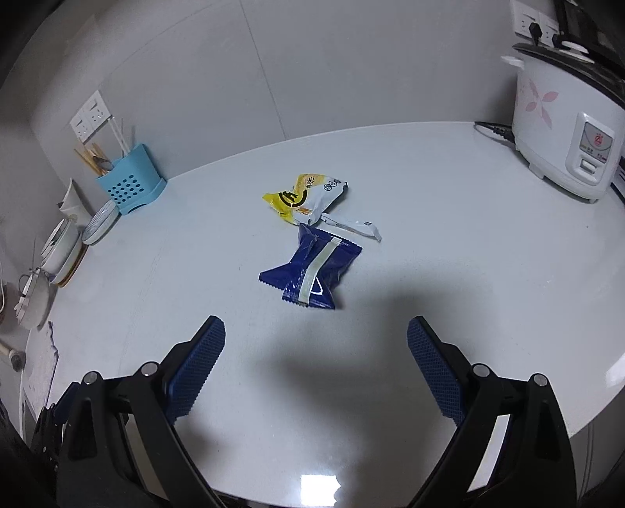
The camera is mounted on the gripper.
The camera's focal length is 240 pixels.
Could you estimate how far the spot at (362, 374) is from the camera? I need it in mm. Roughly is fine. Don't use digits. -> one hundred sixty-eight millimetres
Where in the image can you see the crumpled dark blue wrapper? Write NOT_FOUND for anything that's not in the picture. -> (312, 273)
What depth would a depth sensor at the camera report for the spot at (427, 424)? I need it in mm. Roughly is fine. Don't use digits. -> one hundred thirty millimetres
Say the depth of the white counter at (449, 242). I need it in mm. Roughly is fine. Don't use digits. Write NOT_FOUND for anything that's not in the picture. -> two hundred twenty-two millimetres
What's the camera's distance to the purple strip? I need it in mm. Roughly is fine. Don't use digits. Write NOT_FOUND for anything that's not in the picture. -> NOT_FOUND
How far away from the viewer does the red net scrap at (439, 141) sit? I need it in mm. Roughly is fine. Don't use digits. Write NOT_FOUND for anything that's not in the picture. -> NOT_FOUND
